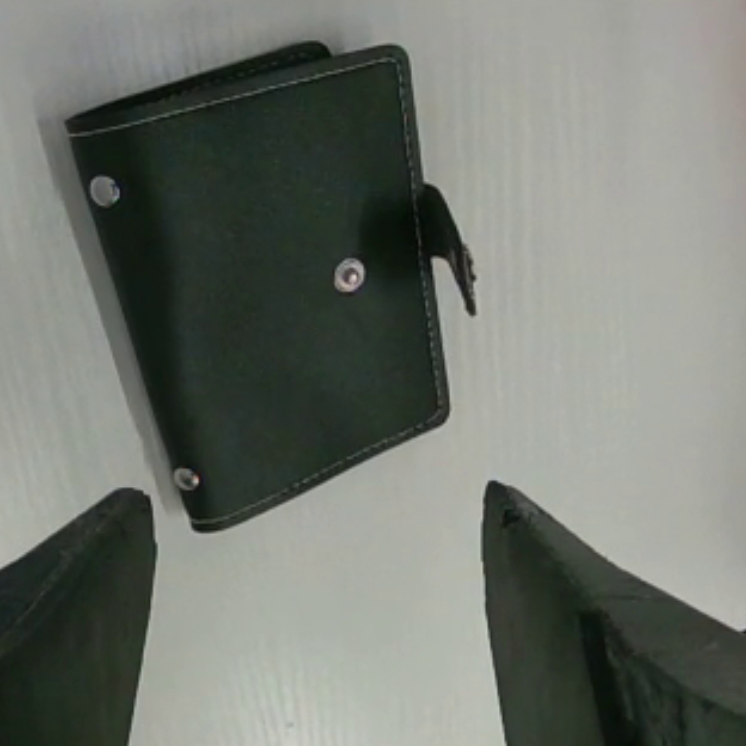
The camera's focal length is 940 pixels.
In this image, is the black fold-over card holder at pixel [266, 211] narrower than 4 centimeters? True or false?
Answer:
false
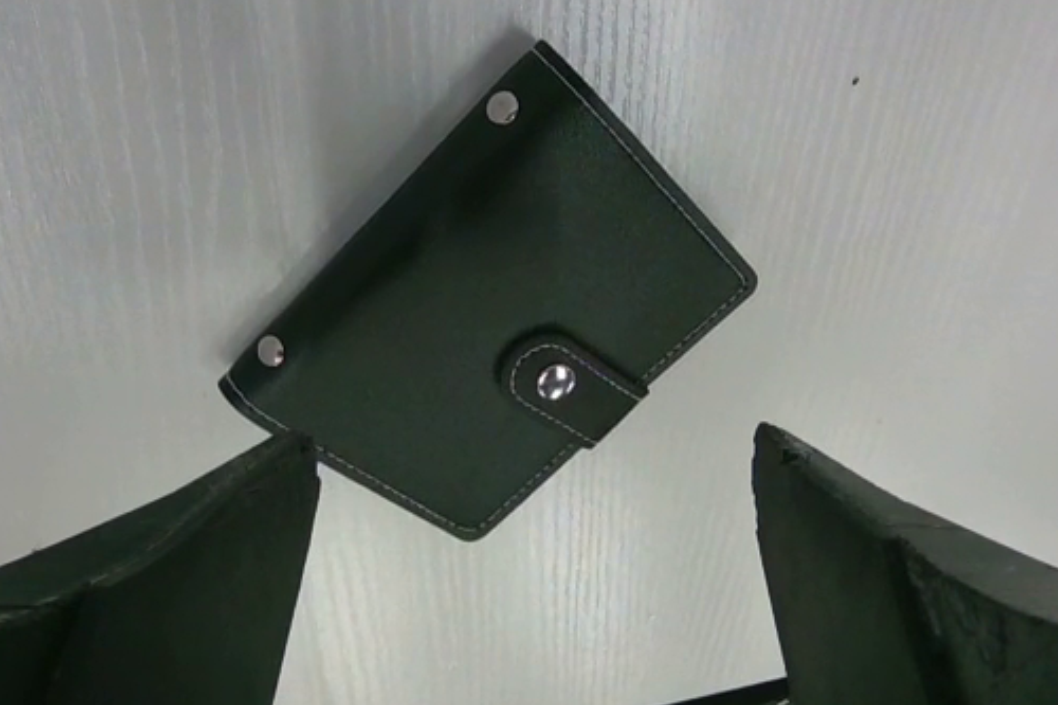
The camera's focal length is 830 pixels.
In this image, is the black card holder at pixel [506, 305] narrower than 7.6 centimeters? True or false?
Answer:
false
